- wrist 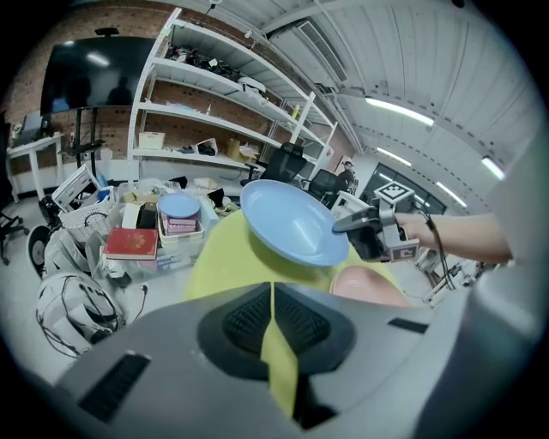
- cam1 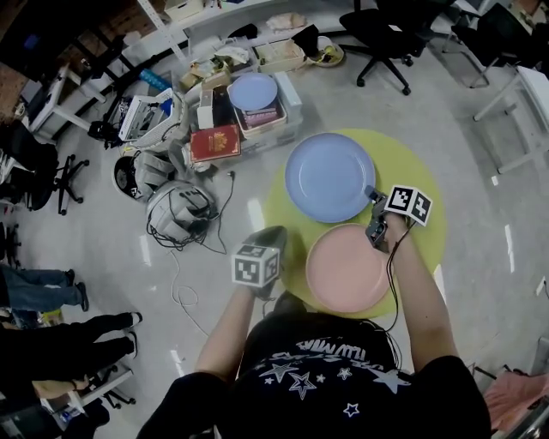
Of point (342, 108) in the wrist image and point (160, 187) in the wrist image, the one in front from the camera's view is point (160, 187) in the wrist image.
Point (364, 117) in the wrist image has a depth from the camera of 2.5 m.
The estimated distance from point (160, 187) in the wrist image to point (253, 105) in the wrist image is 1.6 m.
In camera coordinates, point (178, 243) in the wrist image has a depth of 0.6 m.
